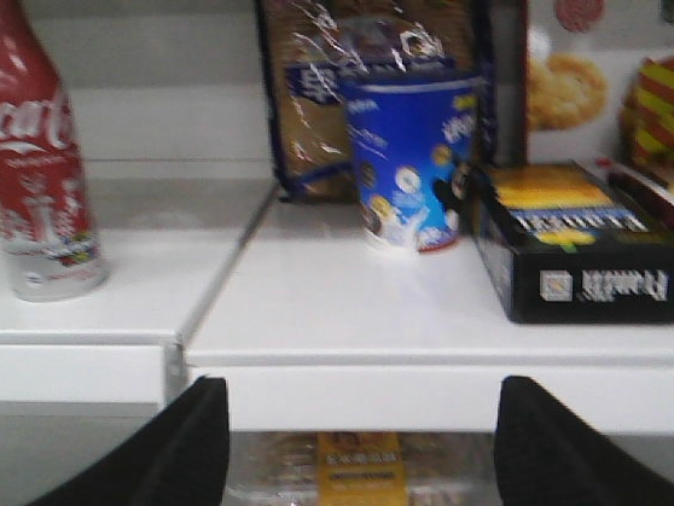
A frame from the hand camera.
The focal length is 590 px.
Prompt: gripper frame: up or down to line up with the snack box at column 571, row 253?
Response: down

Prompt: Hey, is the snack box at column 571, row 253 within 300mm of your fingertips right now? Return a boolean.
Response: true

